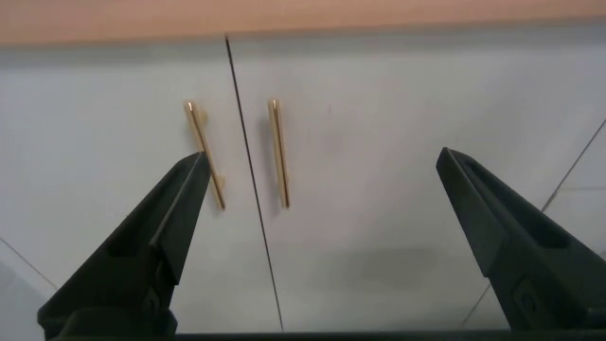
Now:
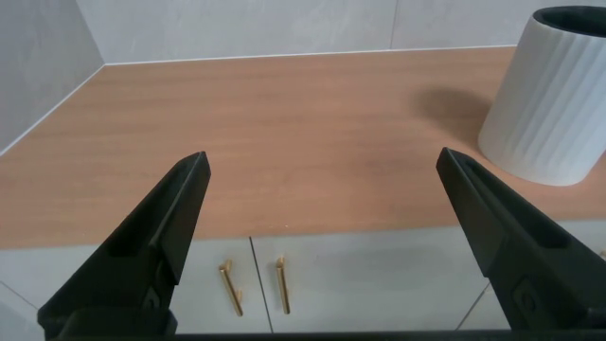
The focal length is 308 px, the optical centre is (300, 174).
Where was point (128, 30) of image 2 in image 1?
out of view
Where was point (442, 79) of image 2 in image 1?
out of view
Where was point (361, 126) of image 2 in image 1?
out of view
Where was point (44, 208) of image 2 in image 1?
out of view
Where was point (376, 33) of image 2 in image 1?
out of view
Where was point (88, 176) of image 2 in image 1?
out of view
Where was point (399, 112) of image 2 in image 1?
out of view
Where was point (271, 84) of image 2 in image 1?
out of view
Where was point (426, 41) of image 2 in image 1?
out of view
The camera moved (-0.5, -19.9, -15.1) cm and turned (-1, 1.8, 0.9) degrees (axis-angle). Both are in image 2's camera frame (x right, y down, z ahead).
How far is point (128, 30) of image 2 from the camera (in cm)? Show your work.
In image 1: out of view, so can't triangulate
Depth ≈ 77.3 cm
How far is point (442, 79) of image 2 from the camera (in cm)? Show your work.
In image 1: out of view, so can't triangulate
Depth ≈ 69.9 cm
